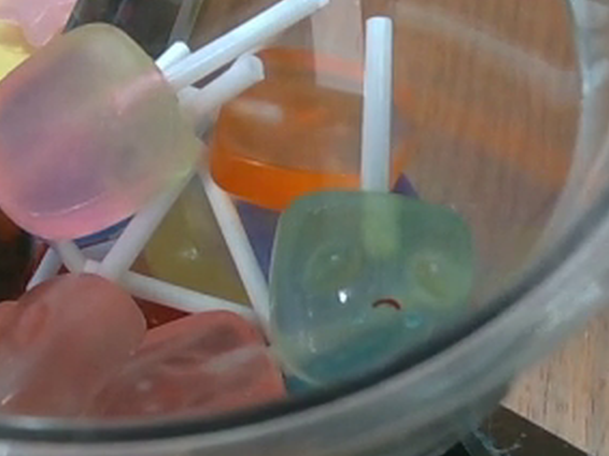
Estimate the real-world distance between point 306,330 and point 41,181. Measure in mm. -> 32 mm
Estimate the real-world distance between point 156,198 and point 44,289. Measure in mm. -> 15 mm
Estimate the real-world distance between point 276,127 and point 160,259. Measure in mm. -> 20 mm
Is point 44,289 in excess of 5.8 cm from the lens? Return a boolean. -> true
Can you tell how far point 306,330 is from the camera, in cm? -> 8.6 cm
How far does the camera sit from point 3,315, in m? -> 0.088 m
